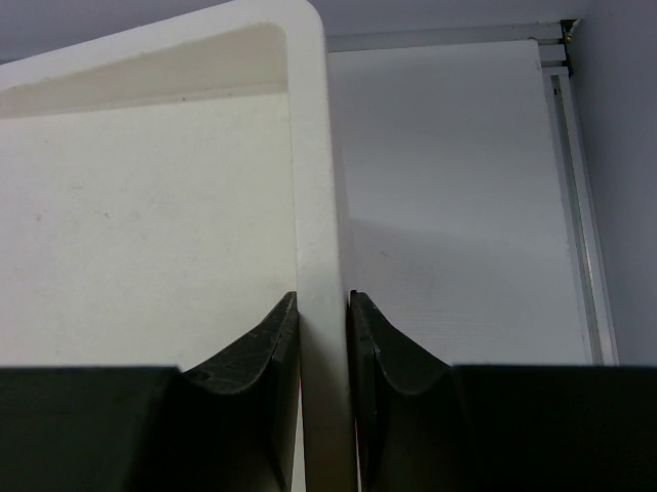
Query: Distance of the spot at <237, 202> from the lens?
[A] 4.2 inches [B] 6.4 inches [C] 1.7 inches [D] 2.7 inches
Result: B
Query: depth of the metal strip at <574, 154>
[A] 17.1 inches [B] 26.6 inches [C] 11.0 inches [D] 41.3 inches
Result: A
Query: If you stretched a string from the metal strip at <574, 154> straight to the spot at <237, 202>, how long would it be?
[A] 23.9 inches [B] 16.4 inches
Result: B
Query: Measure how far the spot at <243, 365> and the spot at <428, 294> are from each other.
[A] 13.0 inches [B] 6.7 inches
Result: A
